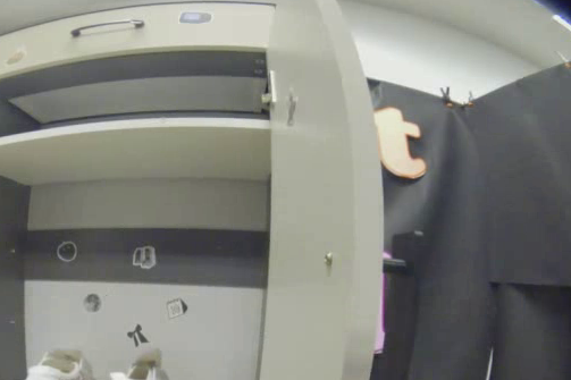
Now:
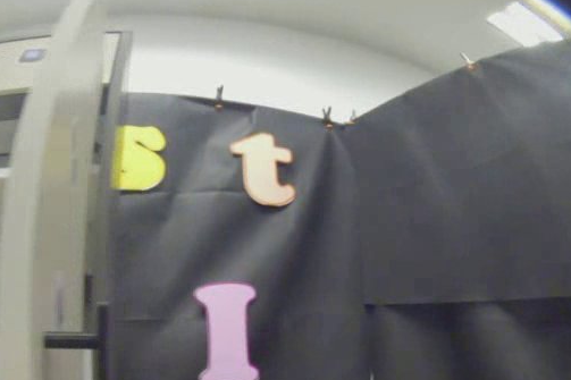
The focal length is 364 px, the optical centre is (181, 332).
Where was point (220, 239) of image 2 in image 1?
hidden
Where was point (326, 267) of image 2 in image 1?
[456, 241]
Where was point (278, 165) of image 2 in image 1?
[408, 138]
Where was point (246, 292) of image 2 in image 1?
[386, 259]
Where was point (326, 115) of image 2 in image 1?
[445, 94]
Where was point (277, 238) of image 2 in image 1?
[411, 210]
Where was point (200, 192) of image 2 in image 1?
hidden
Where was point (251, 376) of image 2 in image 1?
[384, 343]
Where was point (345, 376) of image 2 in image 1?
[468, 351]
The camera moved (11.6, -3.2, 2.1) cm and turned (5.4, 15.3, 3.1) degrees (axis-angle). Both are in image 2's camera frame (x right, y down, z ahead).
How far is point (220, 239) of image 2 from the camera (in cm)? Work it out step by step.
Same point in image 1: hidden, so can't triangulate
Estimated depth ≈ 94.4 cm
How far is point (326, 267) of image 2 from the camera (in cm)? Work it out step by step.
Same point in image 1: (456, 241)
Lens distortion: too large to triangulate
Estimated depth ≈ 95.7 cm
